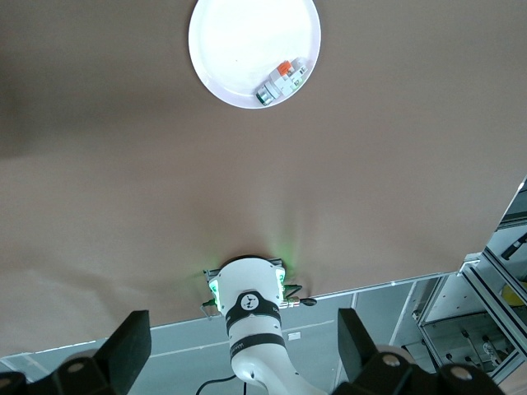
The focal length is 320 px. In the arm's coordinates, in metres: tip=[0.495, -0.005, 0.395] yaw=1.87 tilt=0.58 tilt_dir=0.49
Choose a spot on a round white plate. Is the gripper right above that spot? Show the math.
Round white plate: pixel (240, 39)
Going straight down, the gripper lands at: (220, 69)
Error right in the image ≈ 0.032 m
Error up in the image ≈ 0.040 m
Image right, in the arm's axes = (cos(yaw), sin(yaw)) = (cos(1.87), sin(1.87)) = (-0.295, 0.956)
Image up, in the arm's axes = (-sin(yaw), cos(yaw)) = (-0.956, -0.295)
Move = error right * image right + error up * image up = 0.032 * (-0.295, 0.956) + 0.040 * (-0.956, -0.295) = (-0.048, 0.019) m
Target = tip + move = (0.495, -0.005) + (-0.048, 0.019) = (0.447, 0.014) m
Length of the move = sqrt((-0.048)^2 + 0.019^2) = 0.052 m
Lined up (within 0.02 m)? 0.052 >= 0.02, so no
